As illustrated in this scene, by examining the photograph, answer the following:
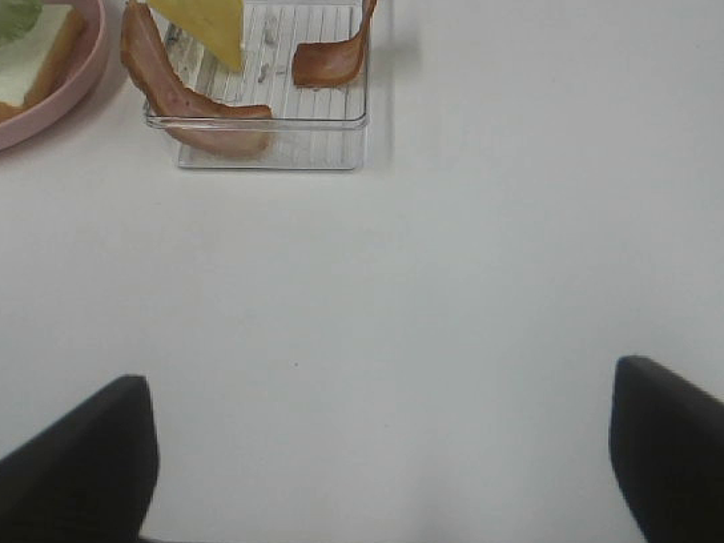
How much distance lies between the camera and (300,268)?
388 mm

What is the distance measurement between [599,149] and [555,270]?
0.340 feet

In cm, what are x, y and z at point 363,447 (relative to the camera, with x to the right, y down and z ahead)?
(0.1, 8.7, 33.3)

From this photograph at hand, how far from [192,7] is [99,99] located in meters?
0.09

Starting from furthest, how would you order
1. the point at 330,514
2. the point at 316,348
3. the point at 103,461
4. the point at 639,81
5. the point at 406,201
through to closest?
the point at 639,81
the point at 406,201
the point at 316,348
the point at 330,514
the point at 103,461

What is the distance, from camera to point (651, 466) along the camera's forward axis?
0.11 meters

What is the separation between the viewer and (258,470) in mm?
328

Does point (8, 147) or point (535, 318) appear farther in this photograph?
point (8, 147)

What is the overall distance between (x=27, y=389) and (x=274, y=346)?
126 mm

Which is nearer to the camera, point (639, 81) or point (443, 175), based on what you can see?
point (443, 175)

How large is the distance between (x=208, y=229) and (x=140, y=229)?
40 millimetres

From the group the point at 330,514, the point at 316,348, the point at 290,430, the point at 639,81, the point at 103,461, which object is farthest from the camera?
the point at 639,81

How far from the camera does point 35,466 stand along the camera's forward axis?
0.09 meters

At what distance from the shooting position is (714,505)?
9.0 cm

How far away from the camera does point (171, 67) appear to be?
1.305 ft

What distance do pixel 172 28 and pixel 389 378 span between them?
27.1 centimetres

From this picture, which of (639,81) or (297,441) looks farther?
(639,81)

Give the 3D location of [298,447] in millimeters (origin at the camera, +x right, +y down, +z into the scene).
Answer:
(-31, 86, 333)

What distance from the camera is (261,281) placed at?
1.258 ft

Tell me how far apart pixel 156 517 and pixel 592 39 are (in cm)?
42.9

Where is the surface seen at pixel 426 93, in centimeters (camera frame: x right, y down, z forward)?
(4.6, -12.5, 46.3)

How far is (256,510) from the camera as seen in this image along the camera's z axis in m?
0.32

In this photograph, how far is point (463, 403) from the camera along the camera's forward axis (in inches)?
13.54
